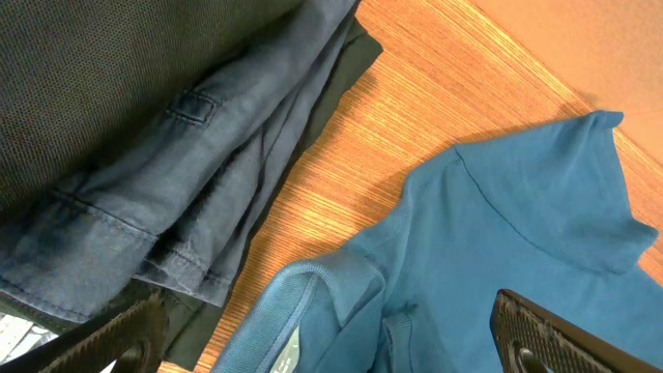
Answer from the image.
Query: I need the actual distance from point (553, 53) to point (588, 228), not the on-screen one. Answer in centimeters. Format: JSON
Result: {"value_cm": 18}
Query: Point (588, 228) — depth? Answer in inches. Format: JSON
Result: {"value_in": 14}
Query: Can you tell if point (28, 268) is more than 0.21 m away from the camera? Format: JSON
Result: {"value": false}
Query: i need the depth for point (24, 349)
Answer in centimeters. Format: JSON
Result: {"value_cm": 16}
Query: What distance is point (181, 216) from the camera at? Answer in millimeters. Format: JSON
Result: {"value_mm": 157}
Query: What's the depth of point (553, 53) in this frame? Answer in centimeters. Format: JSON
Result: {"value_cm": 34}
